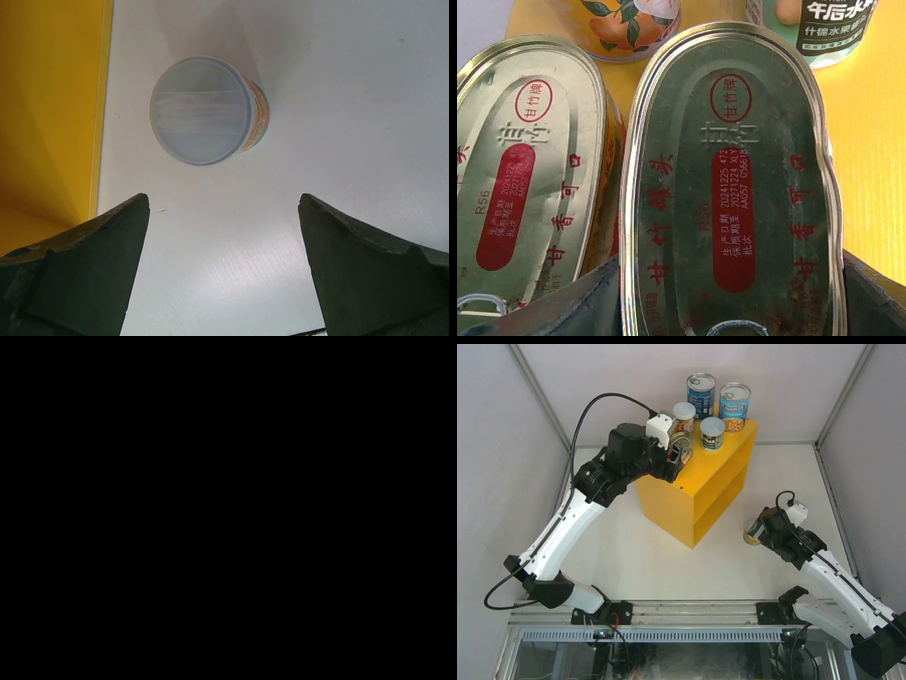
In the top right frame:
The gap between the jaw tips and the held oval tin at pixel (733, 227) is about 0.7 inches.
